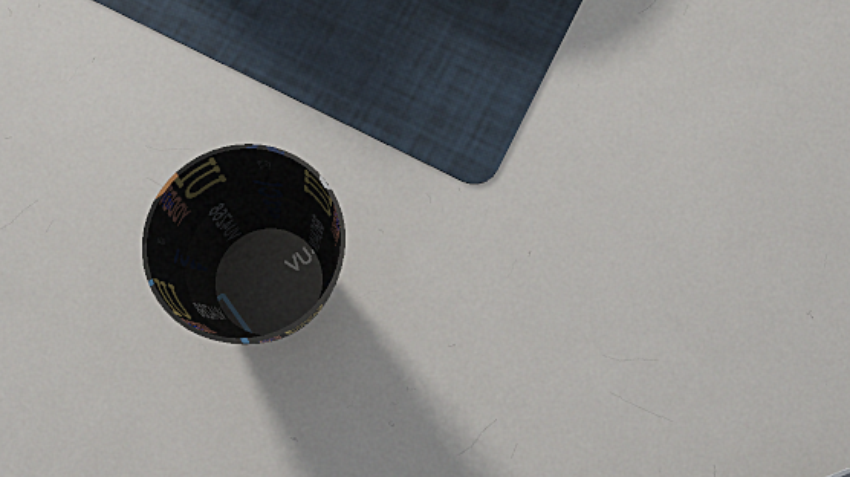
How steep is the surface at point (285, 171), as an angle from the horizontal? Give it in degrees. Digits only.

84

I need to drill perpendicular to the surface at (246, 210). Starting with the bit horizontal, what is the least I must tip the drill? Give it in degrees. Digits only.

9

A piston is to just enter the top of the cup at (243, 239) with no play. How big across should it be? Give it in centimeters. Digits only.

5.1

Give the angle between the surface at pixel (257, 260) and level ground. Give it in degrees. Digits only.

0

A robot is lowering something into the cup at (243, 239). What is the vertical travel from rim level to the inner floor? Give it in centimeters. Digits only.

5.8

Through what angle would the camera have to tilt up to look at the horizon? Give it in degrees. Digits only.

76

